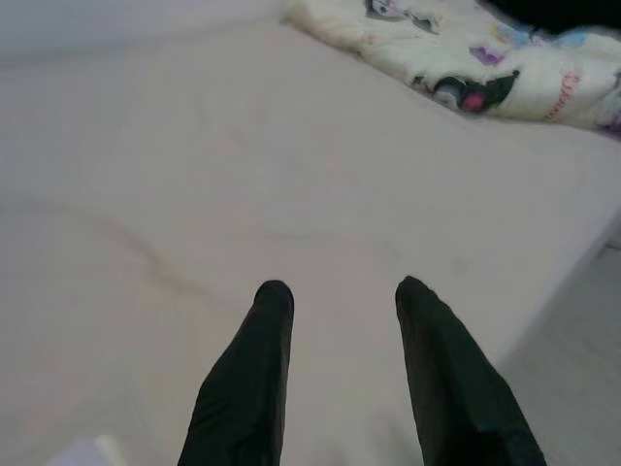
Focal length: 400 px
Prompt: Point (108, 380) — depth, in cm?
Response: Around 36 cm.

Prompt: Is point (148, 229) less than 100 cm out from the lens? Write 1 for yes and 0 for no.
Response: 1

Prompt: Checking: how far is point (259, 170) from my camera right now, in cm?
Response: Around 58 cm.

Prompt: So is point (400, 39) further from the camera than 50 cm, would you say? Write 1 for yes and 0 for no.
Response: 1

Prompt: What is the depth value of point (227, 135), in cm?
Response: Around 63 cm.

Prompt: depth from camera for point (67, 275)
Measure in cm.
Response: Around 42 cm.

